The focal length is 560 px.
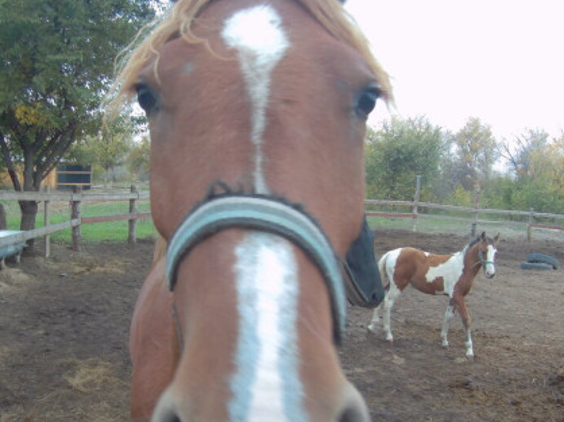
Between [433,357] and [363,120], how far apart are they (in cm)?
617

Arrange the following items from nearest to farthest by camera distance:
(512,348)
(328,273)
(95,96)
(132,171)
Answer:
1. (328,273)
2. (512,348)
3. (95,96)
4. (132,171)

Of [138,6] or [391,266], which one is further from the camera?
[138,6]

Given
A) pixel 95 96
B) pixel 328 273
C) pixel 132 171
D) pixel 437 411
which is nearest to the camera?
pixel 328 273

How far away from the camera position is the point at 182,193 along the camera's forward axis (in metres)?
1.29

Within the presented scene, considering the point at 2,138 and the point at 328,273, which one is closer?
the point at 328,273

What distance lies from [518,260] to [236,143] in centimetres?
1654

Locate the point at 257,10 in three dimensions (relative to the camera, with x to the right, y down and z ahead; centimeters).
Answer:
(-7, -52, 155)

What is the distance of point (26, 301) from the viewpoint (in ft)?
25.9

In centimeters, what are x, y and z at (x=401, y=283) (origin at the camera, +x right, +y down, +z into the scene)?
(176, 110, 841)

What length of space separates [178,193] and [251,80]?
1.02 feet

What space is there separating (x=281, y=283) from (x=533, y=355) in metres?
7.37

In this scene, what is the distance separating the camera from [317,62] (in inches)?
56.9

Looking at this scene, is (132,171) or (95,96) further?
(132,171)

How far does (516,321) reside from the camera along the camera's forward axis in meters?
9.20

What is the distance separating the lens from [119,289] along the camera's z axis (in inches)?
362

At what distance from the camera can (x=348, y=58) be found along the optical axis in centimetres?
150

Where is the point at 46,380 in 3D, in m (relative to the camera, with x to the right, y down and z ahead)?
(-2.25, 1.62, 5.04)

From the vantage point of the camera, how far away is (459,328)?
8.63 m

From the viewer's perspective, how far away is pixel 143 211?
17.0m

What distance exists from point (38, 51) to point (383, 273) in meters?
7.25

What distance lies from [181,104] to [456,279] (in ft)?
23.6

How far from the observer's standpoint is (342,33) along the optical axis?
1.62 metres
